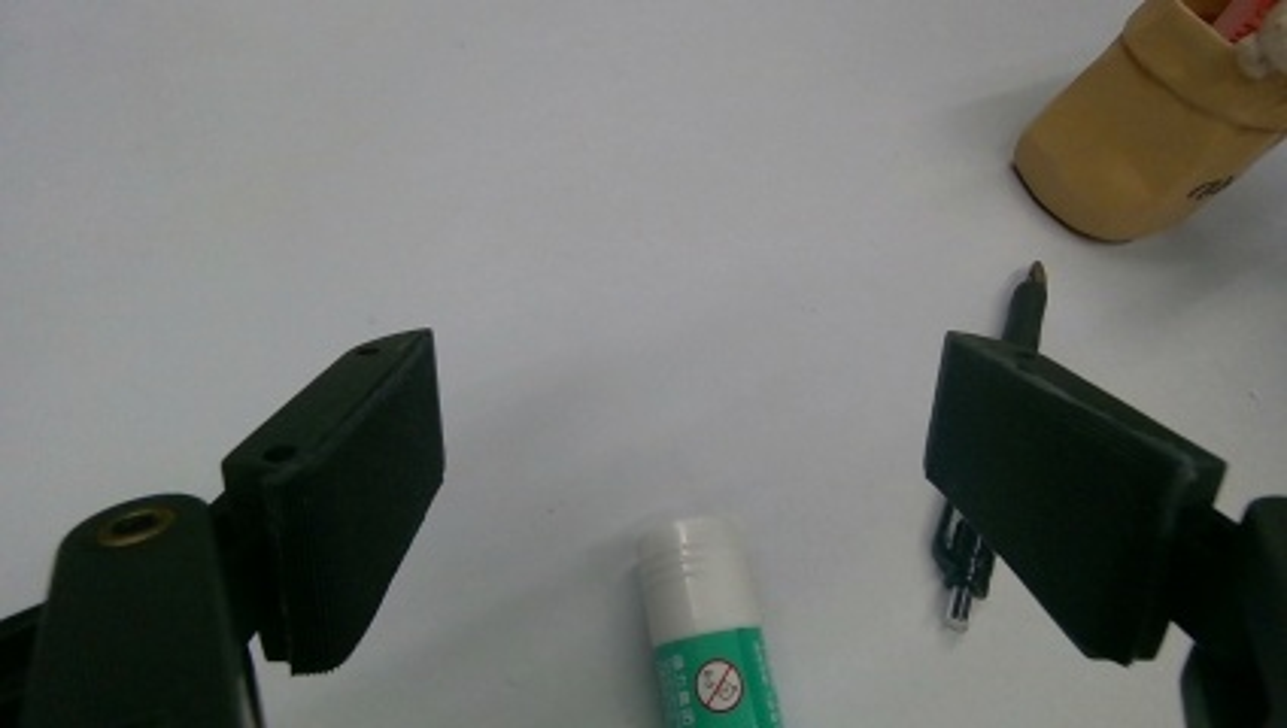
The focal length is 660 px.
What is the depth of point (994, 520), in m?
0.09
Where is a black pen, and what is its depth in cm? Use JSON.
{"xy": [963, 553], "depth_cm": 18.0}
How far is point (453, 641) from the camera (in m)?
0.15
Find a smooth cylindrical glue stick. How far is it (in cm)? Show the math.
Location: (693, 568)
Edge pixels: (651, 639), (759, 617)
Span in pixels = √((759 - 651)² + (639 - 617)²) = 110 px
Actual span ≈ 2.4 cm
Distance = focal length · actual span / span in pixels = 660 · 2.4 / 110 = 14.4 cm
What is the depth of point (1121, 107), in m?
0.24
